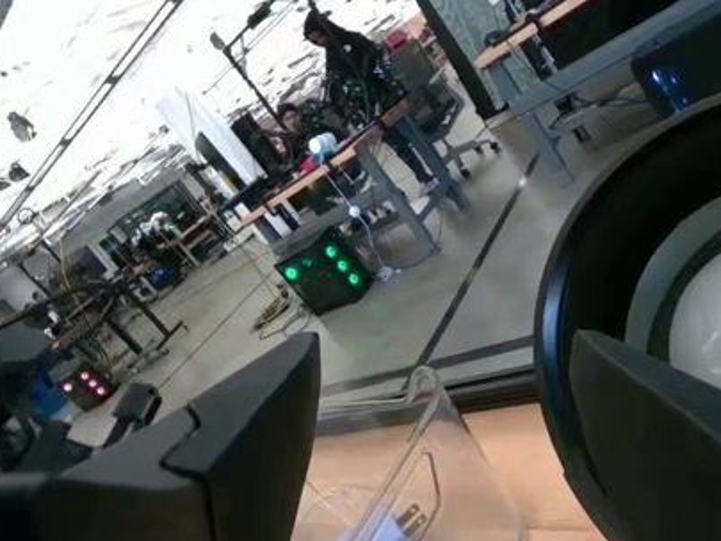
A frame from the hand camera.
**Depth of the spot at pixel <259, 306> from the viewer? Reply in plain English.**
I'd estimate 5.09 m.

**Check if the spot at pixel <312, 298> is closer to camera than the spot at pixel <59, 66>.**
yes

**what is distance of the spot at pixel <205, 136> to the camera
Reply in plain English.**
That's 4.60 m.

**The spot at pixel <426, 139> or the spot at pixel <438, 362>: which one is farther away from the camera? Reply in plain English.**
That would be the spot at pixel <426, 139>.

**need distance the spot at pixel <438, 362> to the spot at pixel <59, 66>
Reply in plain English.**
Just about 4.11 m.

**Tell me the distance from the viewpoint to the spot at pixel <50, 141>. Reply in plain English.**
Roughly 4.91 m.

